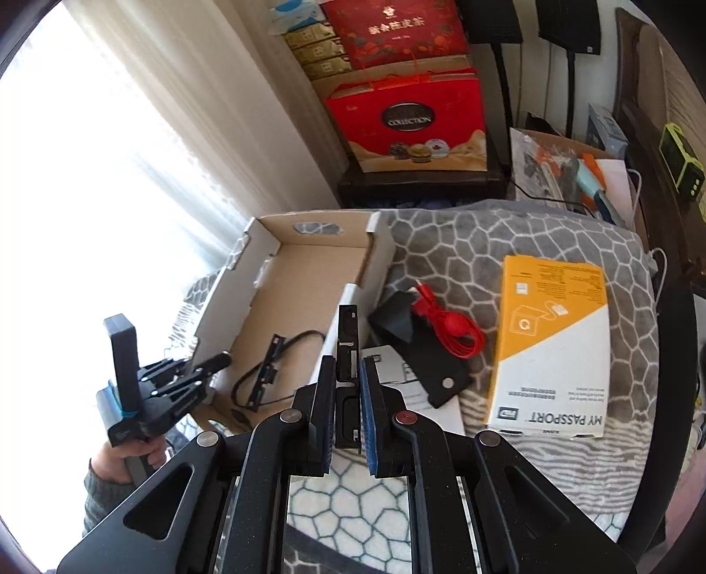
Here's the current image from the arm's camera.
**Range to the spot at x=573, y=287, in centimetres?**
16.5

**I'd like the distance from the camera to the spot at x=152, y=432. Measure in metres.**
0.175

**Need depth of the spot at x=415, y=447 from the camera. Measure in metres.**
0.064

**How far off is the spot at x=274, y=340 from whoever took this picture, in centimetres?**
28.7

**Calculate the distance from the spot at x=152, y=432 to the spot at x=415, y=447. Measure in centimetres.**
23.7

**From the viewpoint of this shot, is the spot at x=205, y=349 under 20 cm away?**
No

